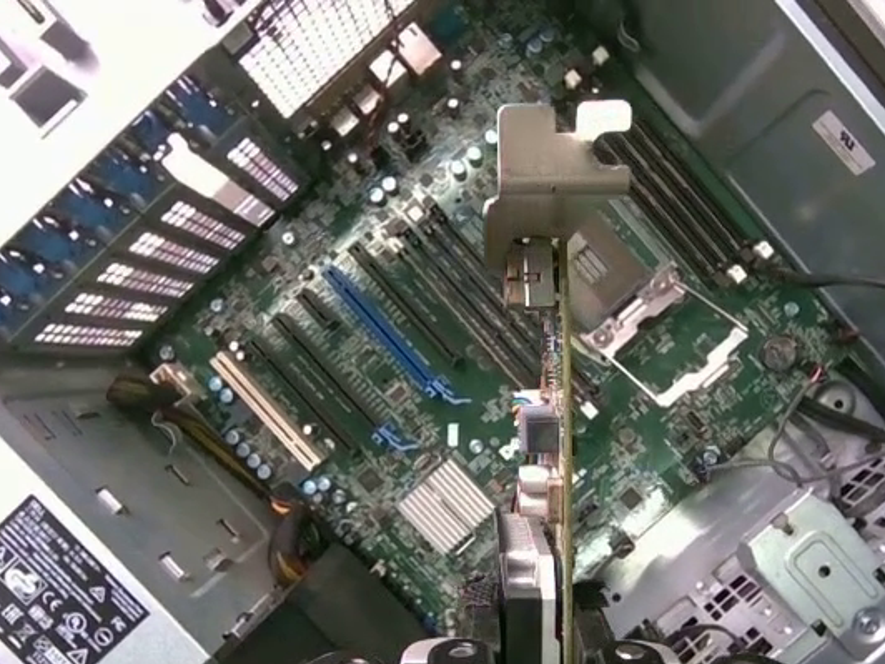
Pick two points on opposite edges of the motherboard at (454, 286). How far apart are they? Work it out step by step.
Physical size: about 29.9 cm
Edge pixels: (315, 143), (670, 508)
Size in pixels = sqrt((670 - 315)^2 + (508 - 143)^2) = 509 px
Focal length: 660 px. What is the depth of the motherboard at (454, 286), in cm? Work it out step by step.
Depth = focal length * physical size / size in pixels = 660 * 29.9 / 509 = 38.8 cm
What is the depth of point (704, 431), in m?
0.39
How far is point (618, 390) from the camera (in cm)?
39.2
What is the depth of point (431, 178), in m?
0.38
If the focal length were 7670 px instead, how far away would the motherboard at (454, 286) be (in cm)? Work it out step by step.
Depth = focal length * physical size / size in pixels = 7670 * 29.9 / 509 = 450.6 cm
